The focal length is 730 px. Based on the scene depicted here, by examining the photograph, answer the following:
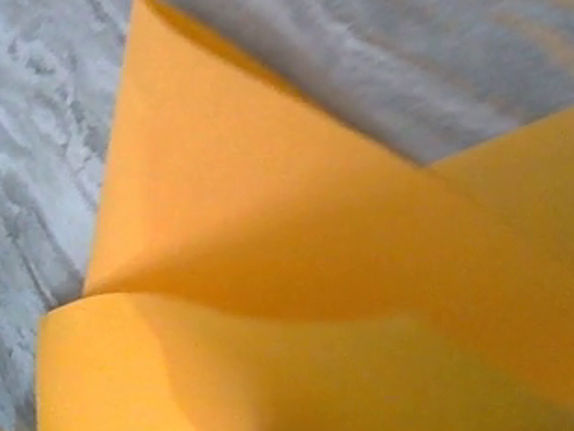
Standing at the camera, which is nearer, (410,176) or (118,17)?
(410,176)

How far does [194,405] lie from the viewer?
99 mm

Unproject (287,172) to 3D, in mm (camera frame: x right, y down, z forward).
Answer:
(0, -5, 78)

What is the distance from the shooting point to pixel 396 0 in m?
0.065

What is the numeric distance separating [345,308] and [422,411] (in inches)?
0.50

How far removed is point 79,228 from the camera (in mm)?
113

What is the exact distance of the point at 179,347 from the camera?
0.097 meters

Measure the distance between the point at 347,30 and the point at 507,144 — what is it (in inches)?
0.74

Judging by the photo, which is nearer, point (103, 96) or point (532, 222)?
point (532, 222)

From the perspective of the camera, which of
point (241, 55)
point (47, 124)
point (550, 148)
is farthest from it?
point (47, 124)

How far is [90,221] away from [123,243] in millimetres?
11

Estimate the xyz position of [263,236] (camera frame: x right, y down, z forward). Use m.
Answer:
(-0.003, 0.002, 0.082)

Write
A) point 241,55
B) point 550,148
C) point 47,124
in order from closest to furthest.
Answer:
point 550,148 → point 241,55 → point 47,124

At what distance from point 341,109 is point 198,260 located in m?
0.029

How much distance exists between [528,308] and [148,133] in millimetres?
51

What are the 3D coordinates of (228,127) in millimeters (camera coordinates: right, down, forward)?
(-7, -10, 82)

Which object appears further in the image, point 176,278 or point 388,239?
point 176,278

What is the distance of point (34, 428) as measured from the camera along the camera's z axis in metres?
0.145

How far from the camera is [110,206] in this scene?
0.336ft

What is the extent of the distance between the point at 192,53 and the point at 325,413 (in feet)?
0.143

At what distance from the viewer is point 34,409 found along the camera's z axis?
0.143 meters

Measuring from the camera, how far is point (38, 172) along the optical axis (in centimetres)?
11.8

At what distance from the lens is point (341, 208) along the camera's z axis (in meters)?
0.074
